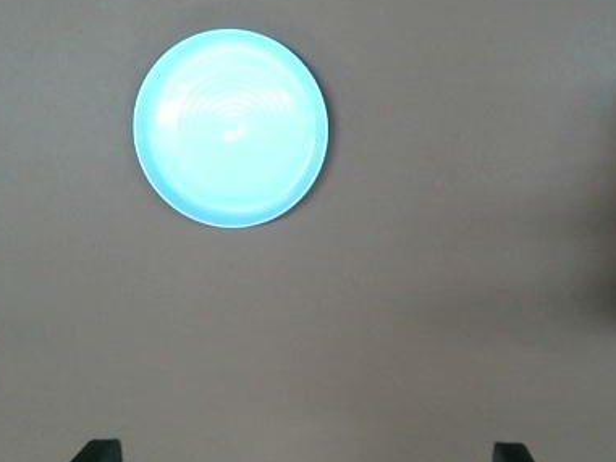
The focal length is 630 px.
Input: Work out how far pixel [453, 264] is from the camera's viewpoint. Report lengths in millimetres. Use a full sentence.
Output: The depth of pixel [453, 264] is 615 mm.
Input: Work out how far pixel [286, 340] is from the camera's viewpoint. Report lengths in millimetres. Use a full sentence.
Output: The depth of pixel [286, 340] is 640 mm.
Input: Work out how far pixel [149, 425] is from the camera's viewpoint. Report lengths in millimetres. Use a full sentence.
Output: The depth of pixel [149, 425] is 666 mm.
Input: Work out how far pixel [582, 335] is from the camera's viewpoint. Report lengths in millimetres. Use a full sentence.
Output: The depth of pixel [582, 335] is 613 mm.
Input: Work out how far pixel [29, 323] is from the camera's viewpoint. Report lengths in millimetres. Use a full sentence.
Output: The depth of pixel [29, 323] is 662 mm.
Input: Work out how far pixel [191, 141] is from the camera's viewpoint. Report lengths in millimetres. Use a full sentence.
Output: The depth of pixel [191, 141] is 613 mm.
